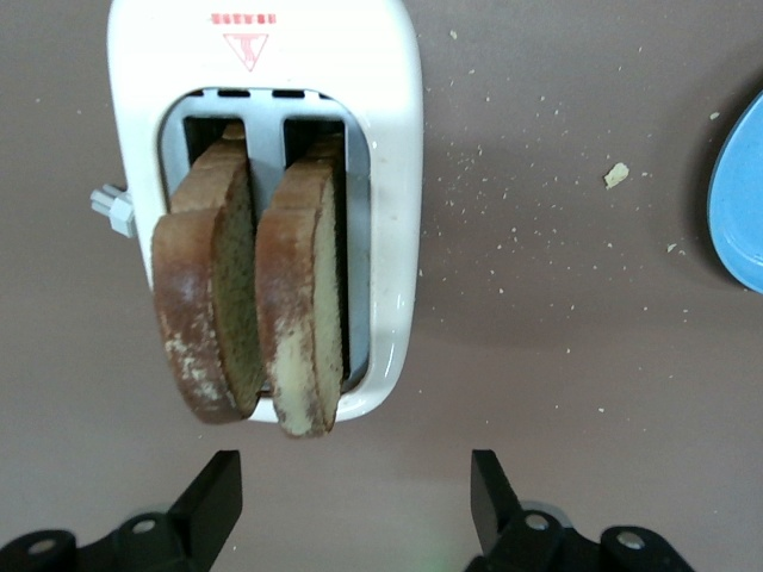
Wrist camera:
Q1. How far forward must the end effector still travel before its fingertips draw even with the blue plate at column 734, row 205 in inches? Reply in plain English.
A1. The blue plate at column 734, row 205: 7.5 inches.

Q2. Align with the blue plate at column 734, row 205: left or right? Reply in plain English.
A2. Easy: right.

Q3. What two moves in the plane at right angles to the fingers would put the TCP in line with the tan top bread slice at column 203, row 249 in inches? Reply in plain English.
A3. 1.9 inches to the left and 3.0 inches up should do it.

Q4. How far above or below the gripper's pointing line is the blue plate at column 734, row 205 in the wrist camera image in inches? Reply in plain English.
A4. Nudge it 4.4 inches up.

